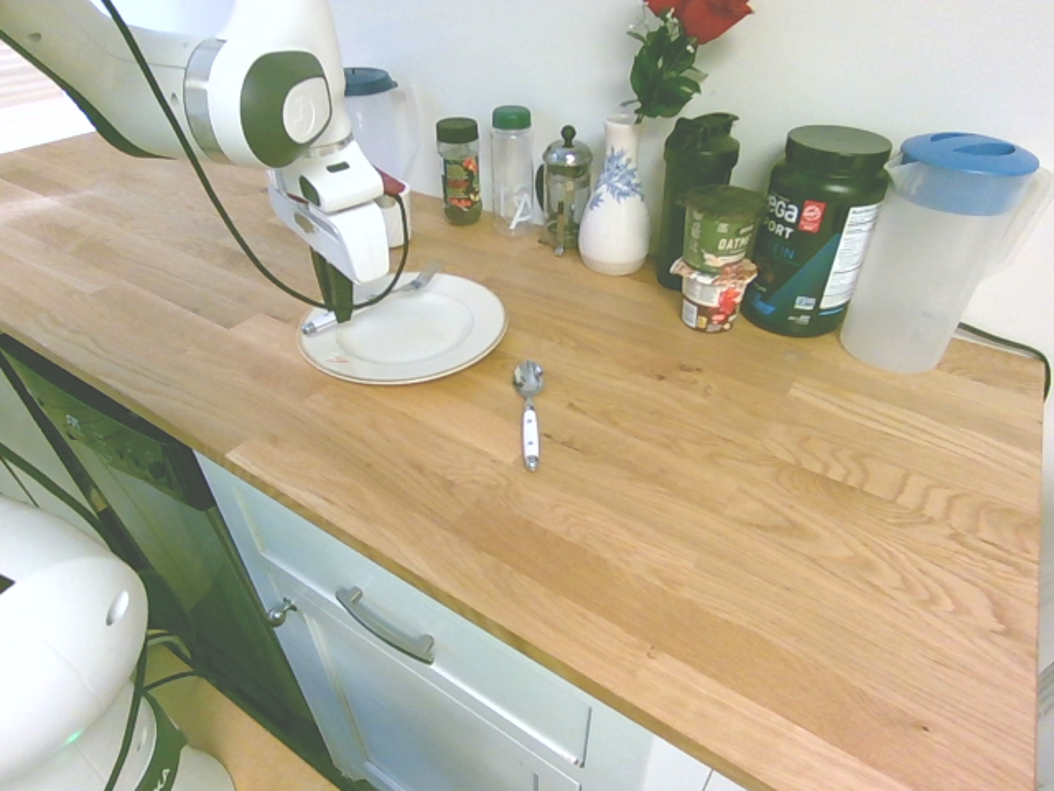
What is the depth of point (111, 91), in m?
0.49
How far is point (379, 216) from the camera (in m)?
0.62
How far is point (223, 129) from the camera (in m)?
0.49
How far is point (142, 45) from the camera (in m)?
0.49
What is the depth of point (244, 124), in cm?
48.6
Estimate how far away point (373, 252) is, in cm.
63.0
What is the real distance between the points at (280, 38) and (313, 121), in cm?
6.2
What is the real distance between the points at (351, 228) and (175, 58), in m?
0.18
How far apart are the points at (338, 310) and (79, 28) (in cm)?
34.9
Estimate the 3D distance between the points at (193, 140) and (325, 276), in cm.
23.4
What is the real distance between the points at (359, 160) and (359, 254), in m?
0.09
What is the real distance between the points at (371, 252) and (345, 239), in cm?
3.0
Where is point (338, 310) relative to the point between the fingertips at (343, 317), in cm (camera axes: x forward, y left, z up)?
-2.5, -0.1, 0.5
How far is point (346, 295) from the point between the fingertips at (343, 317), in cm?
4.0
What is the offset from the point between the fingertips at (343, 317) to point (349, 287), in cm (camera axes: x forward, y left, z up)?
-3.7, -1.8, 2.9
